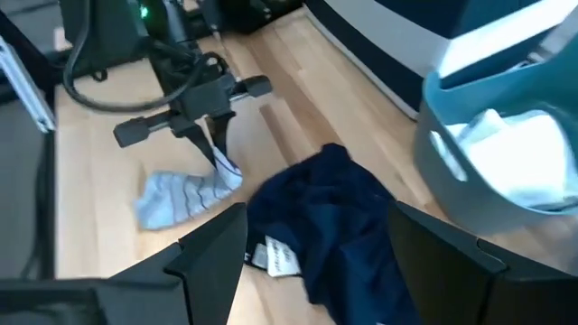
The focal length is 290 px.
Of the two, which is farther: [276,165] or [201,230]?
[276,165]

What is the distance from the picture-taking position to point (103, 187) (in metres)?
0.411

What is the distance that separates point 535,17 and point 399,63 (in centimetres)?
15.2

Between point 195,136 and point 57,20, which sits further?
point 57,20

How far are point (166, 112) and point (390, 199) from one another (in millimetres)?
263

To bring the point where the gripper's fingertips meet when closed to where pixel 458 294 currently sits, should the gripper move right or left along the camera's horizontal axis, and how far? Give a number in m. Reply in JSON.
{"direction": "right", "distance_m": 0.028}

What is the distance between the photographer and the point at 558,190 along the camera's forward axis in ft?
1.045

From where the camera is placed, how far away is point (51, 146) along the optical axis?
0.456 meters

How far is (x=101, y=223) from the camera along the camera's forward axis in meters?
0.382

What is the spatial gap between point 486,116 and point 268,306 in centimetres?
34.9

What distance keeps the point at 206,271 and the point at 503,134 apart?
39.0 cm

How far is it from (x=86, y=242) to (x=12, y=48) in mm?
347

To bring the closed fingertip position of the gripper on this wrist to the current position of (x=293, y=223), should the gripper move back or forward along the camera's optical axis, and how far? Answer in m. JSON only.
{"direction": "forward", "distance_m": 0.202}

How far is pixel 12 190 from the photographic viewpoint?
0.417m

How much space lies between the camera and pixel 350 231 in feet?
0.959

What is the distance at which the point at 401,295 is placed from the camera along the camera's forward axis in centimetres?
27.1

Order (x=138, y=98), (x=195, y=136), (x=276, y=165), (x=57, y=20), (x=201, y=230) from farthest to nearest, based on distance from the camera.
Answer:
(x=57, y=20)
(x=138, y=98)
(x=276, y=165)
(x=195, y=136)
(x=201, y=230)

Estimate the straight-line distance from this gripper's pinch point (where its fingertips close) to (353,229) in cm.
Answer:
19.5

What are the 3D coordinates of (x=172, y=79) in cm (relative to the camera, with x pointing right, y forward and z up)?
(-12.0, 28.8, 8.3)

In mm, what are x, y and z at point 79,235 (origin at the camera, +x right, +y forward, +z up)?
(-277, 375, -93)

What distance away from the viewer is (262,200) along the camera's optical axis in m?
0.367

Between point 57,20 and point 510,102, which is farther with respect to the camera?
point 57,20

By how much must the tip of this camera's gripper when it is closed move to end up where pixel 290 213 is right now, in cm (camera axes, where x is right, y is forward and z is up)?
(-1.3, 21.5, -3.6)

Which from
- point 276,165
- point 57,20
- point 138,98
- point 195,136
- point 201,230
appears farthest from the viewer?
point 57,20

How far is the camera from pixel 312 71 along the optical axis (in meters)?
0.509

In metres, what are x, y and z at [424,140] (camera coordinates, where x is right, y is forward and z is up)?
(0.155, 0.342, 0.028)

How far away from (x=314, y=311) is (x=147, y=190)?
0.846 feet
